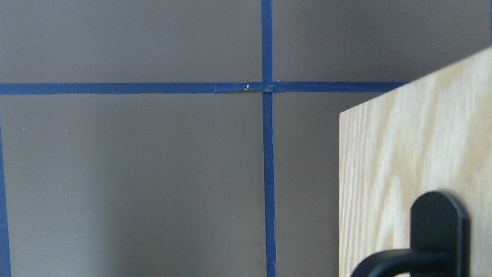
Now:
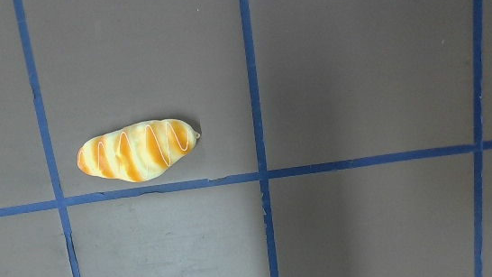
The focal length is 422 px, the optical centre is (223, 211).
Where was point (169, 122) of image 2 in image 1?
out of view
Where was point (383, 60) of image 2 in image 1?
[165, 234]
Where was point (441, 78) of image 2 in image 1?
[231, 258]
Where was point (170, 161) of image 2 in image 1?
out of view
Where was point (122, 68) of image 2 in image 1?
out of view
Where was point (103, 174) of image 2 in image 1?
out of view
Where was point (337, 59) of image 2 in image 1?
[110, 227]
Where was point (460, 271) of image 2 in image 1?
out of view
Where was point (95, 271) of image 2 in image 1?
out of view
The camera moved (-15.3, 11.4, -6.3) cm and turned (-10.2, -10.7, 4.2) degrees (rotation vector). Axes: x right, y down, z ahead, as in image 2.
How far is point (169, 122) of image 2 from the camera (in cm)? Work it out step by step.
In image 1: out of view, so can't triangulate
Estimated depth ≈ 44.8 cm
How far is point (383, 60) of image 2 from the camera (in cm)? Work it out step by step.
In image 1: (165, 234)
Lens distortion: small
Without the rotation = (165, 234) rotated by (10.2, 10.7, -4.2) degrees = (243, 160)
Disparity in x = 243 - 383 = -140 px
Pixels from centre = 243 - 223 = 20 px
Depth = (focal length * move right - pixels from centre * move ahead) / disparity = (422 * (-15.3) - 20 * (-6.3)) / (-140) = (-6456.6 - (-126)) / (-140) = -6330.6 / (-140) = 45.2 cm
